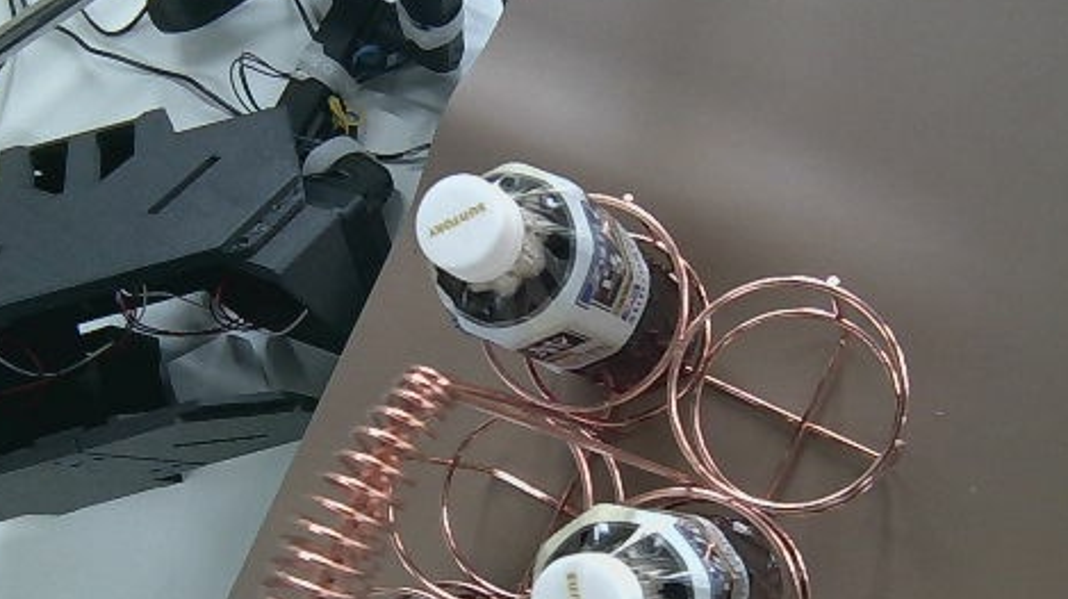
The bottle at column 545, row 279 is approximately 0.058 metres in width.
The bottle at column 545, row 279 sits 0.345 metres from the camera.
